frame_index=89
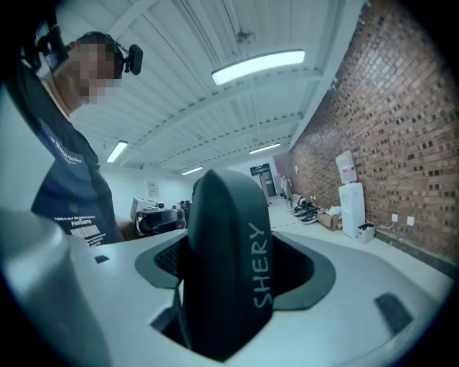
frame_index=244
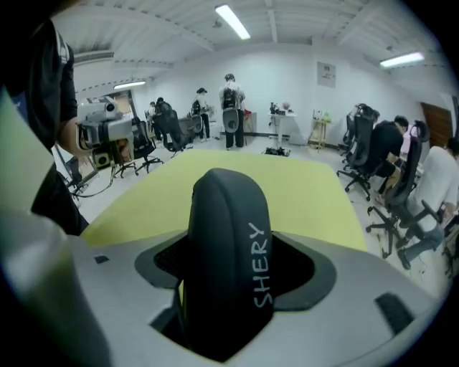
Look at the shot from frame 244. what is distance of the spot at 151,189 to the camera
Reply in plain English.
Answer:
The spot at 151,189 sits 0.9 ft from the camera.
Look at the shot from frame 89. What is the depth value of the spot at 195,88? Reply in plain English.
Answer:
The range from the camera to the spot at 195,88 is 4.6 ft.
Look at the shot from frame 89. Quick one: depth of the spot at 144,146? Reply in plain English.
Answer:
The depth of the spot at 144,146 is 7.5 ft.
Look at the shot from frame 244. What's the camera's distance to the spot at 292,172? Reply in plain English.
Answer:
The spot at 292,172 appears at a camera distance of 0.9 ft.
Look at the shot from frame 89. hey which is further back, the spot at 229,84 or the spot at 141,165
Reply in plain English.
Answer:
Of the spot at 229,84 and the spot at 141,165, the one sitting further away is the spot at 141,165.
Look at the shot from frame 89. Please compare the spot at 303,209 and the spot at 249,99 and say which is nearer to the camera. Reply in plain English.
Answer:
From the camera's viewpoint, the closer of the spot at 303,209 and the spot at 249,99 is the spot at 249,99.
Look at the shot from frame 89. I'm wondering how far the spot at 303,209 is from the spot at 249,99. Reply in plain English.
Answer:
The 3D distance between the spot at 249,99 and the spot at 303,209 comes to 11.1 ft.
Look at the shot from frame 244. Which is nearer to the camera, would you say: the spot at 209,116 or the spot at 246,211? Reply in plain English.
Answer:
Of the spot at 209,116 and the spot at 246,211, the one in front from the camera's view is the spot at 246,211.
